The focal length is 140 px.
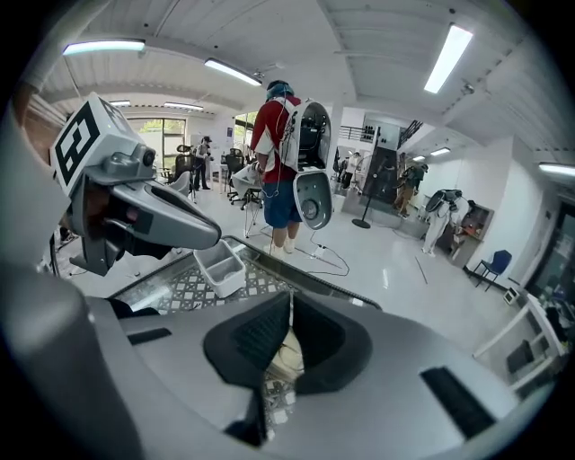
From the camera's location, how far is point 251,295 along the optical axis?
1.095 ft

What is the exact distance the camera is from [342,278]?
128.6 centimetres

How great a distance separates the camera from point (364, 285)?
3.988 ft

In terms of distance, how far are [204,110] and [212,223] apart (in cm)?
710.7

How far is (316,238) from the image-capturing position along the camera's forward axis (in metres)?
1.90

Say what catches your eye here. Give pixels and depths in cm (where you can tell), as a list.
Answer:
- case [287,355]
- red shirt [269,119]: 73.0 cm
- tray [222,266]: 32.6 cm

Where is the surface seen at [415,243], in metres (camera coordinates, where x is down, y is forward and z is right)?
(0.354, 2.194, 2.589)

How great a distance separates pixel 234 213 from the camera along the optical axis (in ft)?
7.77

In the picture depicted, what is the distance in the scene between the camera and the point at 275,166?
3.080 ft

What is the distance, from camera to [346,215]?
303.0 cm

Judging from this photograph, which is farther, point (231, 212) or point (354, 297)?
point (231, 212)

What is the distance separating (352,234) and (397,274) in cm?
99.2

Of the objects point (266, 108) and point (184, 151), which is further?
point (184, 151)

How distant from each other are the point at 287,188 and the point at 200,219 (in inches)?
37.03

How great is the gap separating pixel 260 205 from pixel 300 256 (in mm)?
1745

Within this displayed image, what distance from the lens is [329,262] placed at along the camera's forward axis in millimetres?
1477

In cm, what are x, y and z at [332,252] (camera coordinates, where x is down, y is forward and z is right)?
(33.5, 167.5, 54.6)

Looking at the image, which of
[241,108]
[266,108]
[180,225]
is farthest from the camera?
[241,108]
